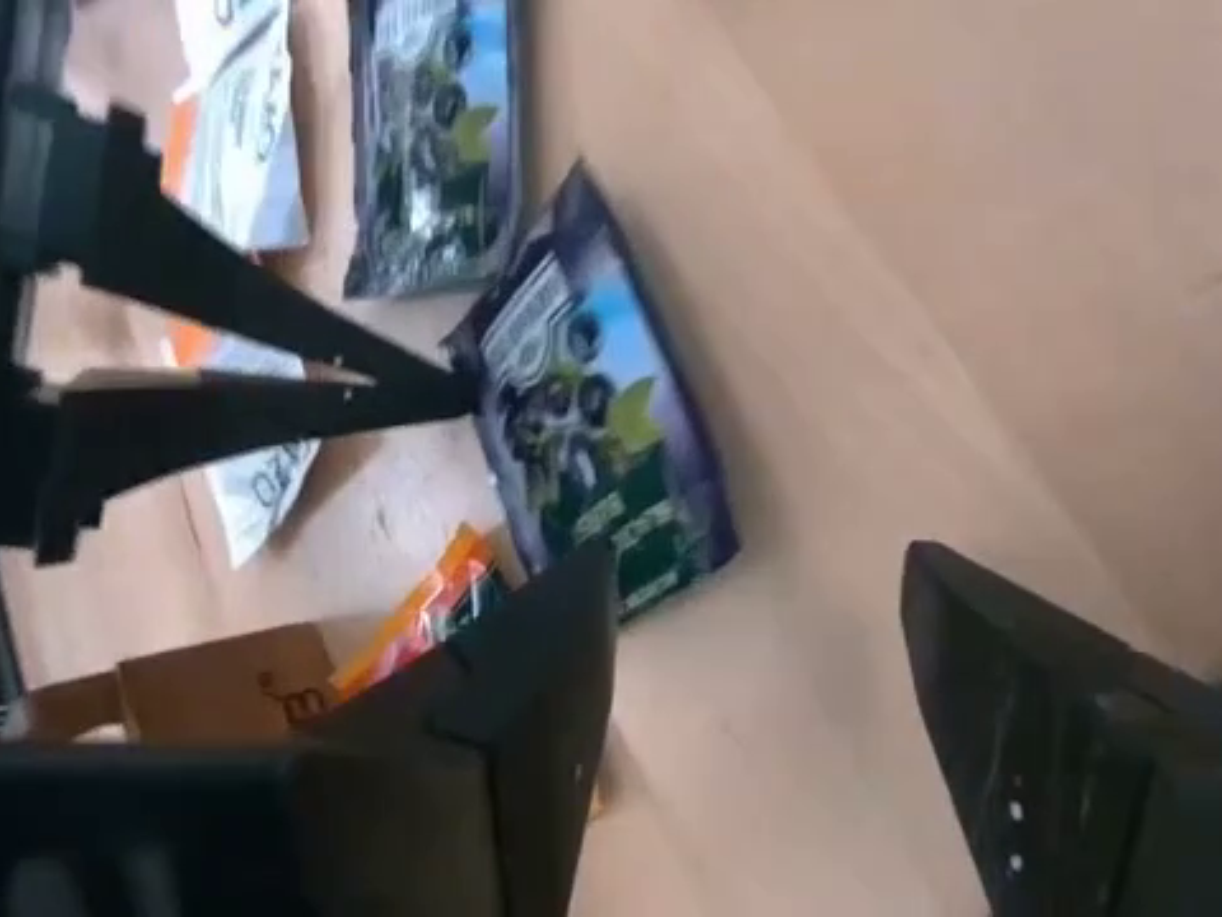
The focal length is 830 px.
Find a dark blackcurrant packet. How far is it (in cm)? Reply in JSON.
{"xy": [602, 459], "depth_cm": 15.4}
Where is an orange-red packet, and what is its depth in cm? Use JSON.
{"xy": [462, 589], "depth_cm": 18.2}
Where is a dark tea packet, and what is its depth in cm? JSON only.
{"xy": [431, 47], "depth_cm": 17.8}
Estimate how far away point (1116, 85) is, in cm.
10.0
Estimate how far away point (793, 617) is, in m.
0.13
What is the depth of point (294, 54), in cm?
21.9
